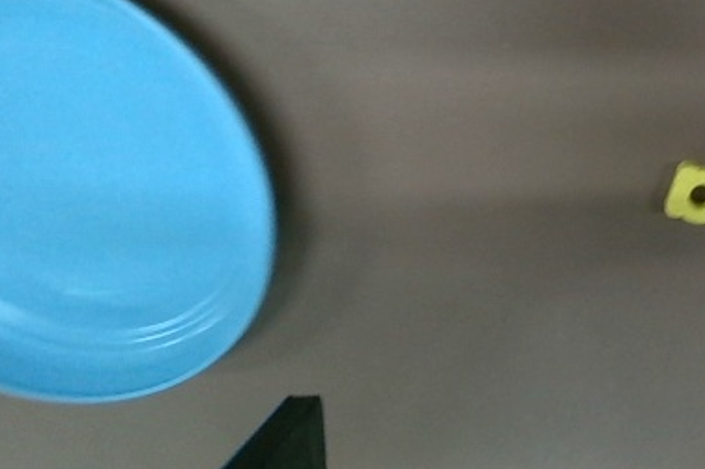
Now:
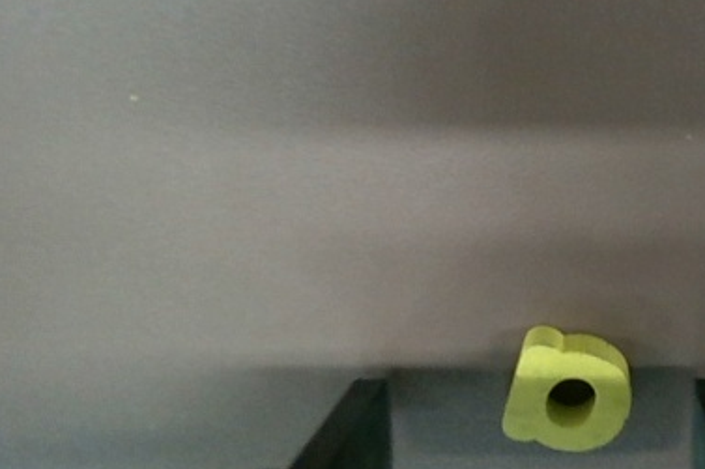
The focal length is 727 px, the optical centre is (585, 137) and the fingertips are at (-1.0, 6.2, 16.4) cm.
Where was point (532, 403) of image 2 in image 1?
[681, 198]
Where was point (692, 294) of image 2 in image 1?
out of view
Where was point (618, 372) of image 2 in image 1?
out of view
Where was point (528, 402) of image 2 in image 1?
[679, 197]
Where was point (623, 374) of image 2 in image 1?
out of view
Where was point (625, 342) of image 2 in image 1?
out of view
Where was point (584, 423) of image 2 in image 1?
out of view
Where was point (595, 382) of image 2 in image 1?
out of view
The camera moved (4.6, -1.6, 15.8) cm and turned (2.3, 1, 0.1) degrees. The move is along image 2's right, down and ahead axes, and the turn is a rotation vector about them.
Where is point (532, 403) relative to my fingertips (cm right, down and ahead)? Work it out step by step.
Same point in image 1: (681, 198)
Lens distortion: small
Without the rotation = (681, 198) rotated by (-2.3, -1, -0.1) degrees = (669, 227)
Shift in y = 227 − 403 = -176 px
Pixels from centre = 227 − 137 = 90 px
Depth = (focal length × move down − pixels from centre × move ahead) / shift = (727 × (-1.6) − 90 × 15.8) / (-176) = (-1163.2 − 1422) / (-176) = -2585.2 / (-176) = 14.7 cm
Right of the camera = (x − centre x) × depth / focal length = (532 − 585) × 14.7 / 727 = -1.1 cm
Down from the camera = (y − centre y) × depth / focal length = (403 − 137) × 14.7 / 727 = 5.4 cm
Offset = (right, down, depth) − fingertips = (-1.1, 5.4, 14.7) − (-1.0, 6.2, 16.4) = (-0.1, -0.8, -1.7) cm
Would the fingertips close on that exact spot? yes
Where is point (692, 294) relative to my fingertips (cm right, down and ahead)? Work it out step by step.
Same point in image 1: out of view, so can't triangulate
Estimated depth ≈ 14.8 cm
Right of the camera = (x − centre x) × depth / focal length = (692 − 585) × 14.8 / 727 = 2.2 cm
Down from the camera = (y − centre y) × depth / focal length = (294 − 137) × 14.8 / 727 = 3.2 cm
Offset = (right, down, depth) − fingertips = (2.2, 3.2, 14.8) − (-1.0, 6.2, 16.4) = (3.2, -3.0, -1.6) cm
Would the fingertips close on that exact spot? no
